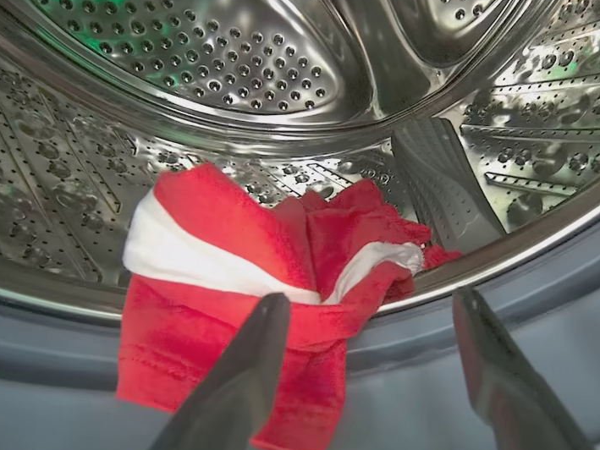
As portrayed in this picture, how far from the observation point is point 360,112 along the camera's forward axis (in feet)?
1.362

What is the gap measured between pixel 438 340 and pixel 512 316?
0.030 meters

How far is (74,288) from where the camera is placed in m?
0.185

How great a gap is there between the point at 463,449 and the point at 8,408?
14.6 cm

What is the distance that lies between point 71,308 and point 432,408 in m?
0.144

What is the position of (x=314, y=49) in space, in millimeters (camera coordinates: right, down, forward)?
(13, -159, 379)

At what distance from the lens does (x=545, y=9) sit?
305 millimetres

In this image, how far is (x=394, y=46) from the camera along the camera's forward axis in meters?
0.365

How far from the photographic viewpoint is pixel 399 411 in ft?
0.486

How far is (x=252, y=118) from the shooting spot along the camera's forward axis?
1.391ft

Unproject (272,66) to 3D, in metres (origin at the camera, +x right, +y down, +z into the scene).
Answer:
(-0.024, -0.146, 0.392)

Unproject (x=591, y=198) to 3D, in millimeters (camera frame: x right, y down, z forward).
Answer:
(111, -10, 142)

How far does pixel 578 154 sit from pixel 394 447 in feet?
0.762

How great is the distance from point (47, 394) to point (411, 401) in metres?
0.125

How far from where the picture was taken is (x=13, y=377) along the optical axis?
15.4cm

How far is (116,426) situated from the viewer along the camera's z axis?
0.152 metres

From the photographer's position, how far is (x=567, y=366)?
126 mm

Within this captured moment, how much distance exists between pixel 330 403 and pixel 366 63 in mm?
322
